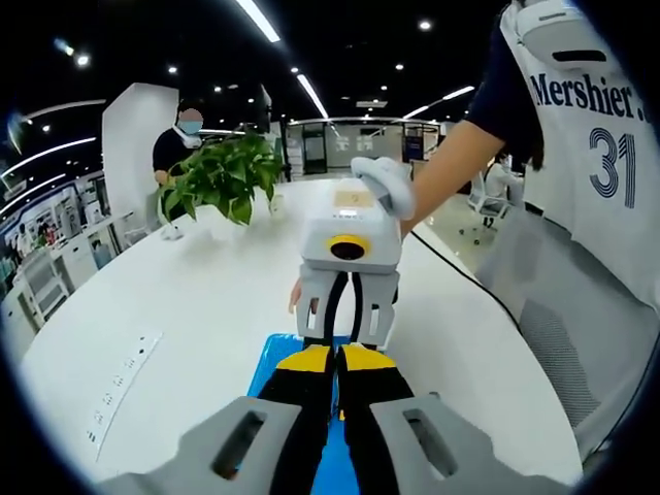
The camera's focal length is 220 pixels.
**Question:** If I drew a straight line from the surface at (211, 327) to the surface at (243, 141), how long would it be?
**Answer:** Looks like 0.510 m.

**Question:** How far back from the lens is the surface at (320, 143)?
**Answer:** Around 4.999 m.

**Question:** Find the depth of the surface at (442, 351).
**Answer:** The surface at (442, 351) sits about 0.232 m away.

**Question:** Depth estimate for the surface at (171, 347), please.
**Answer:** About 0.240 m from the camera.

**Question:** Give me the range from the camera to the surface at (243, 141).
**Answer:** Looks like 0.545 m.

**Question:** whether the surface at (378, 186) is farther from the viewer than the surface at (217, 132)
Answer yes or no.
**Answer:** no

